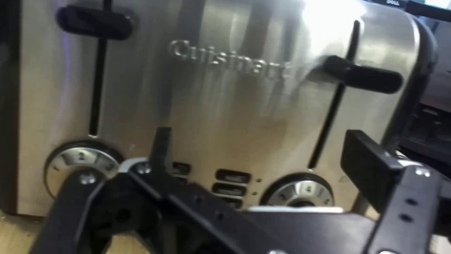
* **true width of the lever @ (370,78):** 0.5 in
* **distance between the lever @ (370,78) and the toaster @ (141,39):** 4.8 in
